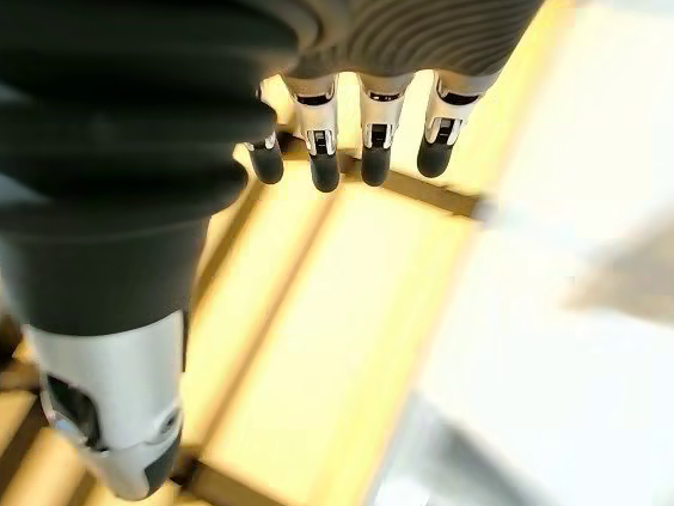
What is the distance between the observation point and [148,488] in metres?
0.081

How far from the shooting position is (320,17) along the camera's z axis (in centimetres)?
6.5

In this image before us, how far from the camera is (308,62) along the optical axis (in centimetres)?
9.1

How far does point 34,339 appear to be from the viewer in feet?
0.200

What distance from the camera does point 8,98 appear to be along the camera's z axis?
0.043 meters

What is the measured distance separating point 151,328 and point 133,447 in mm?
26

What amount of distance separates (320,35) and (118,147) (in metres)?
0.042

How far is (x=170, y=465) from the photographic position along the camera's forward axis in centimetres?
8.4

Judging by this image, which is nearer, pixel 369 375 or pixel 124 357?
pixel 124 357

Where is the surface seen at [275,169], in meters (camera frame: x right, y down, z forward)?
(-0.028, -0.038, 0.175)

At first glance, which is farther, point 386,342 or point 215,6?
point 386,342

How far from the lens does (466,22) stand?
0.259 ft

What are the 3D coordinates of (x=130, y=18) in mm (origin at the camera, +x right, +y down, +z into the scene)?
(-23, -26, 43)

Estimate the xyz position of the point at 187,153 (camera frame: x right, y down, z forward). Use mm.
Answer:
(-21, -14, 54)

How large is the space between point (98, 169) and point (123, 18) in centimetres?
1.7

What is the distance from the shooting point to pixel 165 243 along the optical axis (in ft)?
0.196

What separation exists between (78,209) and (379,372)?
52.1cm

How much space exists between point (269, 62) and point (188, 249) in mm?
33

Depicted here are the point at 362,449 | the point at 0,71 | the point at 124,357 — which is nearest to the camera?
the point at 0,71

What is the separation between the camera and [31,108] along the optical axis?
0.043 metres

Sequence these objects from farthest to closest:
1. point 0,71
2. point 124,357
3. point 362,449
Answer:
point 362,449, point 124,357, point 0,71

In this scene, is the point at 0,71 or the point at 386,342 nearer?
the point at 0,71

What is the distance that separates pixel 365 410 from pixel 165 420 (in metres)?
0.486
